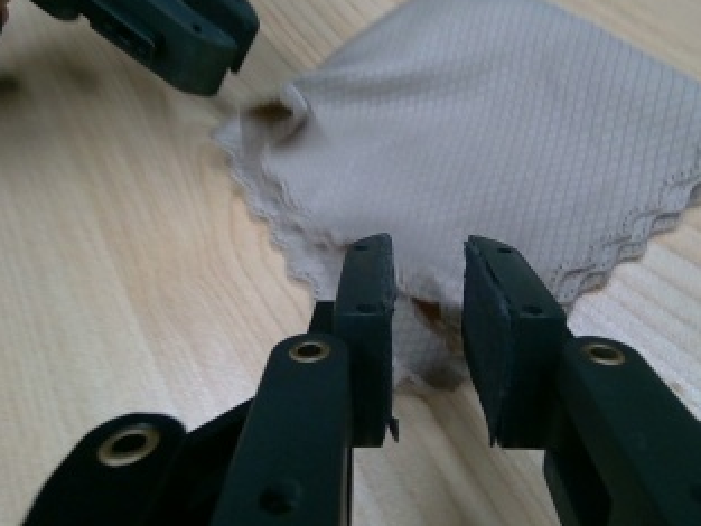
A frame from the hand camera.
From the camera's point of view, which is nearer: the point at (655, 283) or the point at (36, 334)? the point at (655, 283)
Range to the point at (153, 377)? about 142 millimeters
How far off is the point at (128, 108) from whoever took this picture? about 208 millimeters
Distance from camera to the point at (63, 48) minus distance to the point at (675, 274): what is it? about 122 millimeters
Estimate the true distance between the point at (565, 301) and the point at (153, 377). about 116 millimeters
The point at (565, 301) closer than 80 millimeters to the lens? no
how far apart the point at (63, 48) and the point at (36, 334) about 157 millimeters
How far is the point at (655, 283) located from the point at (675, 274)? about 6 millimeters
